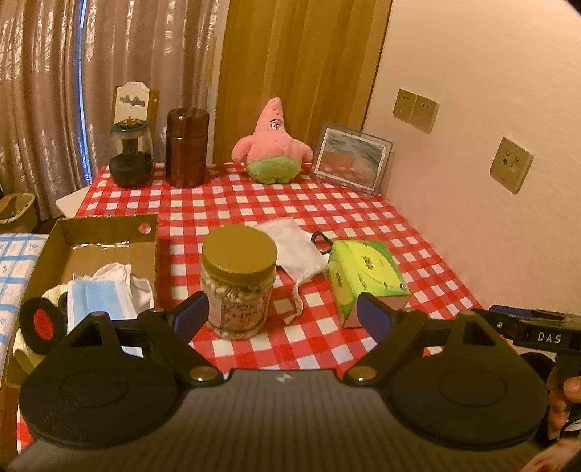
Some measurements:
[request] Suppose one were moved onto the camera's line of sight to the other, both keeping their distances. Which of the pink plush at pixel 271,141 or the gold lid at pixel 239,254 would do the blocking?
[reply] the gold lid
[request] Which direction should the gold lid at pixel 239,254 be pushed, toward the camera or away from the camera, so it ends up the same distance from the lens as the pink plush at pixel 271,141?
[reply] away from the camera
